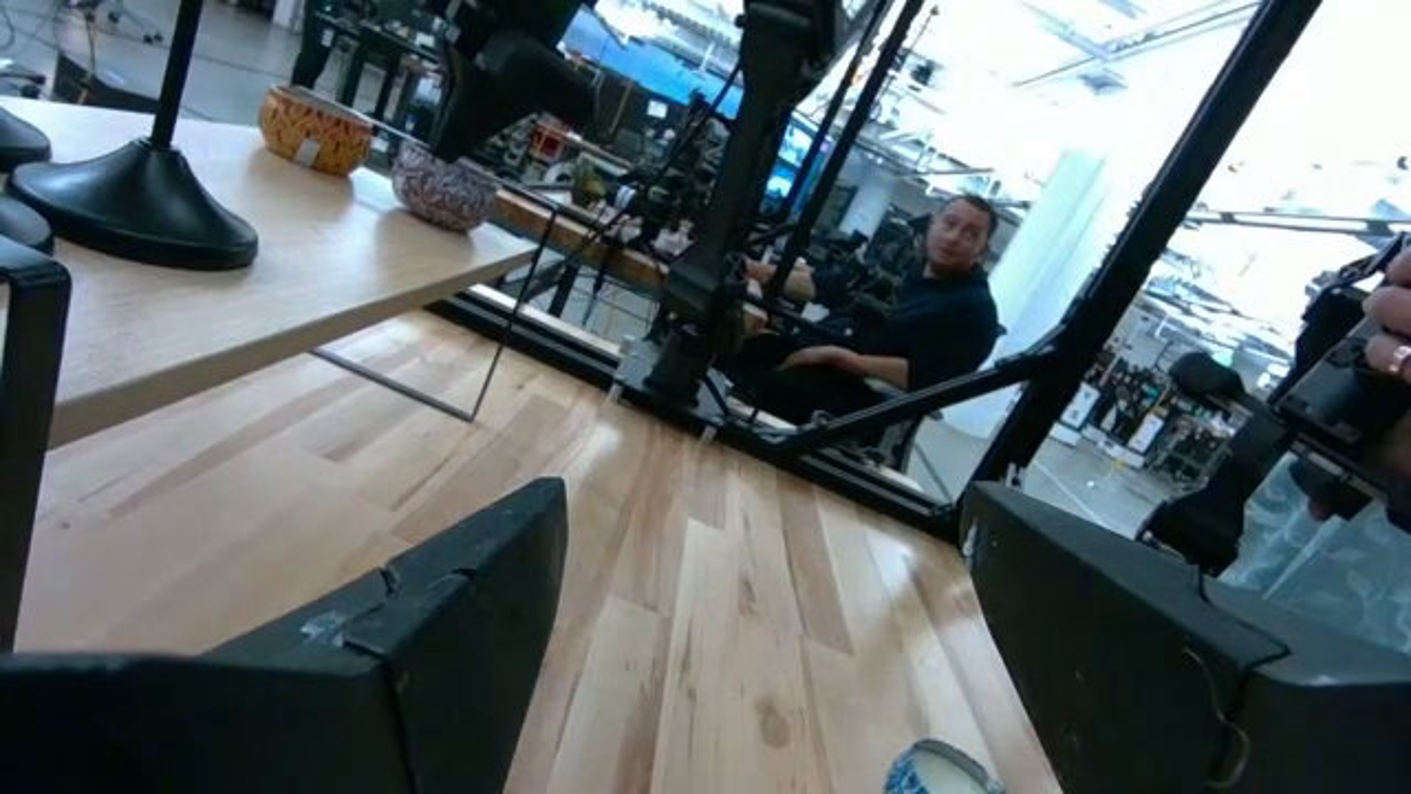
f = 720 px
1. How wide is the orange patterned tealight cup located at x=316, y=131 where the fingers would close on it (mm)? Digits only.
41
